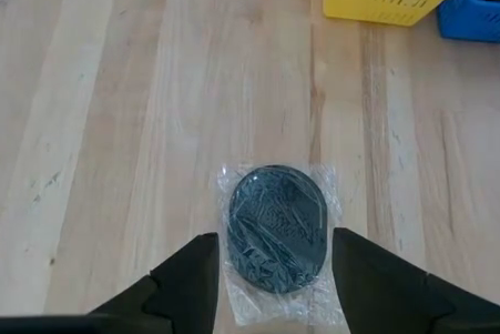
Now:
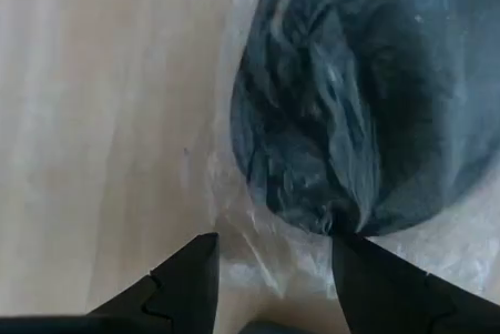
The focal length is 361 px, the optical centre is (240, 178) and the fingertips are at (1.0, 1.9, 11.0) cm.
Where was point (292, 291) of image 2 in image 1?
[272, 324]
